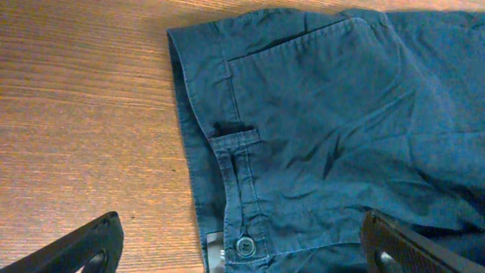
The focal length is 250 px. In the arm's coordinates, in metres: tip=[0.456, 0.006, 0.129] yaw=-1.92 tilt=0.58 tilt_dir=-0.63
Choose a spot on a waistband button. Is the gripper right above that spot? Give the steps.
Waistband button: at (244, 246)
Spot straight below the gripper: (216, 188)
Error right in the picture: about 0.025 m
Error up in the picture: about -0.052 m
Picture right, in the arm's axes = (cos(yaw), sin(yaw)) = (cos(-1.92), sin(-1.92)) = (-0.342, -0.940)
Picture up, in the arm's axes = (-sin(yaw), cos(yaw)) = (0.940, -0.342)
Move = error right * picture right + error up * picture up = 0.025 * (-0.342, -0.940) + (-0.052) * (0.940, -0.342) = (-0.057, -0.006) m
Target = tip + move = (0.456, 0.006) + (-0.057, -0.006) = (0.399, 0.000) m
Length of the move = sqrt((-0.057)^2 + (-0.006)^2) = 0.057 m
Lined up (within 0.02 m)? 0.057 >= 0.02, so no
